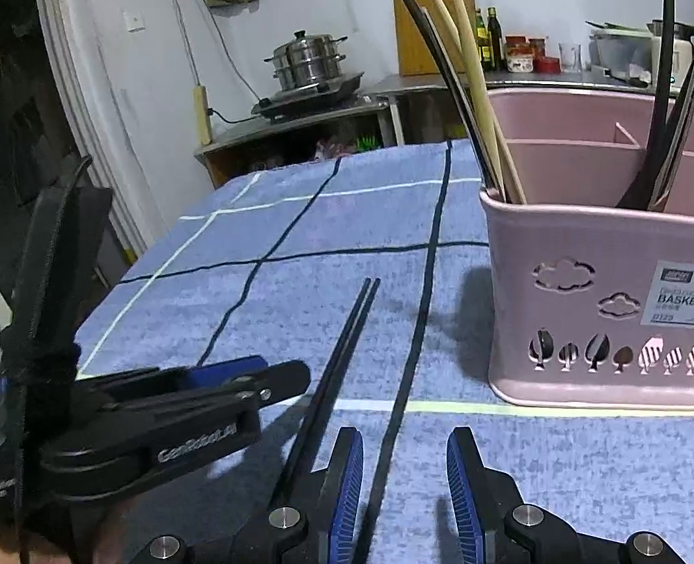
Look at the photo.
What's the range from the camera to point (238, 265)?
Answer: 39.4 cm.
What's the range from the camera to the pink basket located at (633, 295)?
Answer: 13.2 cm.
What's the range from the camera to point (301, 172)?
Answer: 59.7 cm.
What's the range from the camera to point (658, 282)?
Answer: 12.3 cm.
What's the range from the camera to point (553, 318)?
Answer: 15.5 cm.
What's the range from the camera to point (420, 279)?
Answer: 29.3 cm.
